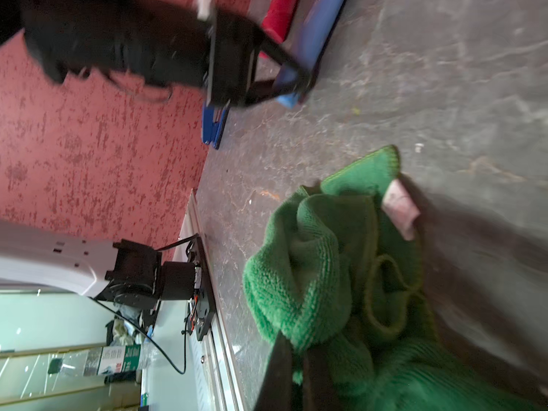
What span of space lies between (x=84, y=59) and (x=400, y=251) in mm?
243

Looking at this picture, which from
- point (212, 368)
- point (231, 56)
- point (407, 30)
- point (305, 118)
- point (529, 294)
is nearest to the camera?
point (529, 294)

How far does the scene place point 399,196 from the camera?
0.463ft

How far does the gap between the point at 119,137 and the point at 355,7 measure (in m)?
0.59

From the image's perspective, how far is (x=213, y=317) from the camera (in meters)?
0.40

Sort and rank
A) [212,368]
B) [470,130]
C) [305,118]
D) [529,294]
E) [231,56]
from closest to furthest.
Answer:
[529,294], [470,130], [231,56], [305,118], [212,368]

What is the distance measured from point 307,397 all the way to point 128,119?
68.6 cm

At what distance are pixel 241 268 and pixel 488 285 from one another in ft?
0.92

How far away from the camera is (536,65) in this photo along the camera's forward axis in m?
0.10

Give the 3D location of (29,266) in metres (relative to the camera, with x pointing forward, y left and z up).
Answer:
(0.330, 0.291, -0.068)

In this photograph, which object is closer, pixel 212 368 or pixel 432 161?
pixel 432 161

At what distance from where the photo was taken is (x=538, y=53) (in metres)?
0.10

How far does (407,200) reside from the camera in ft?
0.45

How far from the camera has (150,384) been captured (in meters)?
0.74

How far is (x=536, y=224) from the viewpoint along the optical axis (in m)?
0.09

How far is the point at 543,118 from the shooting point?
9.3cm

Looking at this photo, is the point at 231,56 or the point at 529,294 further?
the point at 231,56

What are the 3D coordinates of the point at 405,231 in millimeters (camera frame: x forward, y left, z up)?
(135, -75, -14)

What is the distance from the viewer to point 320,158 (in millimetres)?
226

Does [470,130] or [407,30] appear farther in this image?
[407,30]

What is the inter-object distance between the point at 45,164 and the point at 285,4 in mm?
604

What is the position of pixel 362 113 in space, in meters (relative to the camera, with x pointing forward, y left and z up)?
(0.187, -0.070, 0.067)

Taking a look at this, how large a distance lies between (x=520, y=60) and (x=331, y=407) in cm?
15.3
